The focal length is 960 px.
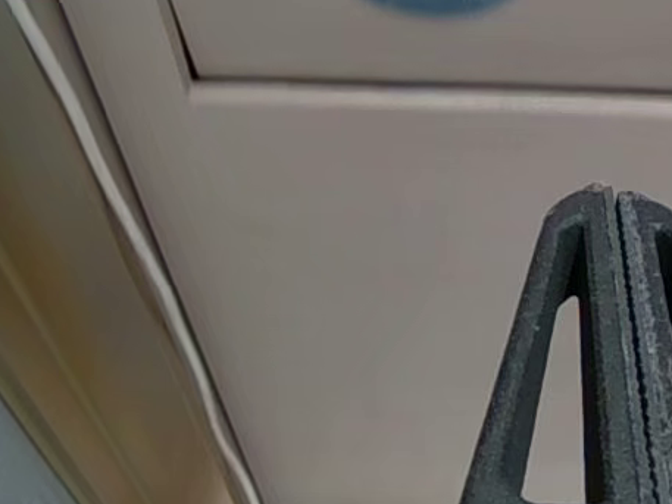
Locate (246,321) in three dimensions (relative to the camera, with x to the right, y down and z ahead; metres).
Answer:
(-0.065, 0.054, 0.773)

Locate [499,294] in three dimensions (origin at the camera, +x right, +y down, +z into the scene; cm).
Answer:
(12.2, 3.1, 70.0)

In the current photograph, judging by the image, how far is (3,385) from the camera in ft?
2.268

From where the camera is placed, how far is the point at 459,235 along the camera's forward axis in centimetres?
66.0

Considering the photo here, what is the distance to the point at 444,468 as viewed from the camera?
2.999 feet

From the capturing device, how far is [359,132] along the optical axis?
0.598 meters

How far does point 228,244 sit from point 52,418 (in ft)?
0.597

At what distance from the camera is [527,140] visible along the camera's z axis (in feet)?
1.912

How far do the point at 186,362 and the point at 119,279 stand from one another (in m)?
0.098

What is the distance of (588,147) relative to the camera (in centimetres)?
57.9

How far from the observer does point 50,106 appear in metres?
0.580

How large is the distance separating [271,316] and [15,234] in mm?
198

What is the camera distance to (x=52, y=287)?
685 millimetres

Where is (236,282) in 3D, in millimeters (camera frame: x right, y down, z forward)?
(-69, 23, 734)

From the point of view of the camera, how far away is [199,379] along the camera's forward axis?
2.536 feet
